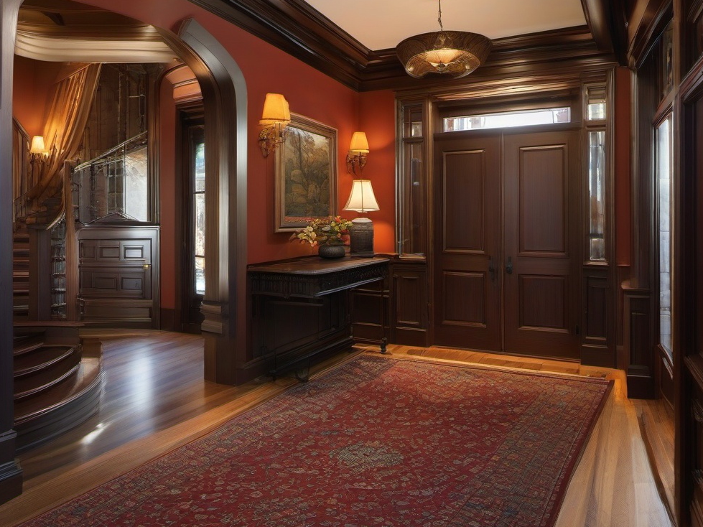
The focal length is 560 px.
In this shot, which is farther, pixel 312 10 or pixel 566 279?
pixel 566 279

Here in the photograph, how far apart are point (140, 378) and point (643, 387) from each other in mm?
4114

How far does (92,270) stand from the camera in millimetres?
7230

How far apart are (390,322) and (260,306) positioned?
1.99 m

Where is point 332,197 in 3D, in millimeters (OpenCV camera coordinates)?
(-207, -706, 5911)

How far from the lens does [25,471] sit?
2.99 meters

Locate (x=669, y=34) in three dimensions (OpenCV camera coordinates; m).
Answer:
(2.11, -1.51, 3.69)

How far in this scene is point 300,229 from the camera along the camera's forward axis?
5261mm

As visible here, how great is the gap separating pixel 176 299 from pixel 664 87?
18.2ft

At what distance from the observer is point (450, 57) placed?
4.13 m

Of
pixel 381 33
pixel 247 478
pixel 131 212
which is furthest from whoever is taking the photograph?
pixel 131 212

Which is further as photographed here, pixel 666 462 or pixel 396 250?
pixel 396 250

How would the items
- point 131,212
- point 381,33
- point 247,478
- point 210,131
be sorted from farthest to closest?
1. point 131,212
2. point 381,33
3. point 210,131
4. point 247,478

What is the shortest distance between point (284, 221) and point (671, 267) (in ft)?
10.2

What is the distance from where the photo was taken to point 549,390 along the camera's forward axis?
14.8ft

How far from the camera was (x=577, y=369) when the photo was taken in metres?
5.31

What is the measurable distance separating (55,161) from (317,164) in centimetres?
342

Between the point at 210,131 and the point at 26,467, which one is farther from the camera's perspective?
the point at 210,131

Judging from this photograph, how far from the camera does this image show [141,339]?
6.44m

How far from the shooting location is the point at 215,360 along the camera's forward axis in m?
4.62

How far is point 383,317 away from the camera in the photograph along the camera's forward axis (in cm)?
597

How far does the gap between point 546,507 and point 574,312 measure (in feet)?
10.9

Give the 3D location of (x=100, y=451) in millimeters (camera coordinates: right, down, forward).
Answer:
(-1479, 1105, 3266)
